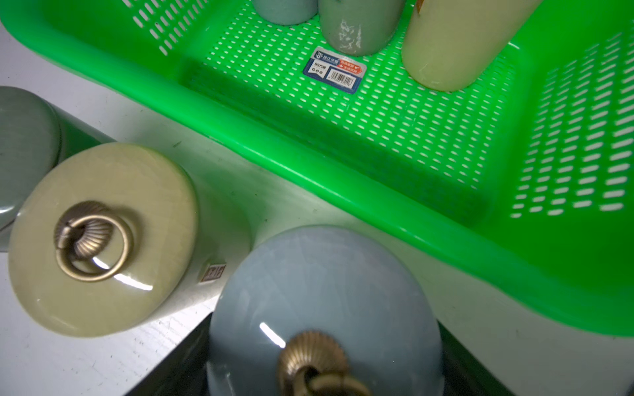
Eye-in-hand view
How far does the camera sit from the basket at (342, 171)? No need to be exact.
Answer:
9 centimetres.
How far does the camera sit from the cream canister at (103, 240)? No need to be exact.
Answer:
9 centimetres.
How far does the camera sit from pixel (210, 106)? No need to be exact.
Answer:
10 centimetres.
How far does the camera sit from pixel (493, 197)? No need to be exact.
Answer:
18 centimetres.
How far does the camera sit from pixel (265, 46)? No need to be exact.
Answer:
22 centimetres.
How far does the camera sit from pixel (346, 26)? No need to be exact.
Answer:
19 centimetres.
